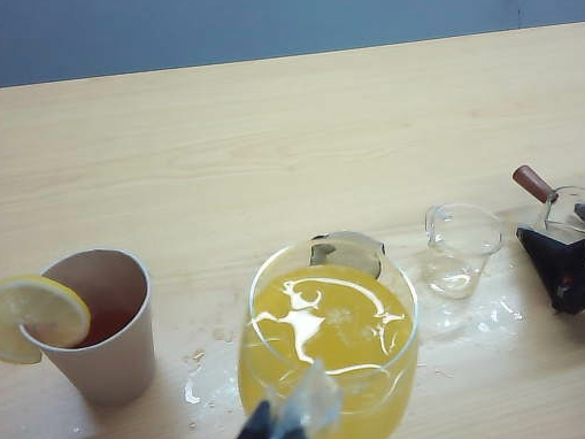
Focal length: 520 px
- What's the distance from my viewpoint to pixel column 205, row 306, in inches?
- About 17.2 inches from the camera.
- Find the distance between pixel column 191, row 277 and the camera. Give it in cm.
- Estimated at 45.6 centimeters.
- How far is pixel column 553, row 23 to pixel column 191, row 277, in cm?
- It's about 239.2 centimeters.
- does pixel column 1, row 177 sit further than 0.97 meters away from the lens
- No.
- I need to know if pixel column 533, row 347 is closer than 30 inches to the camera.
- Yes.
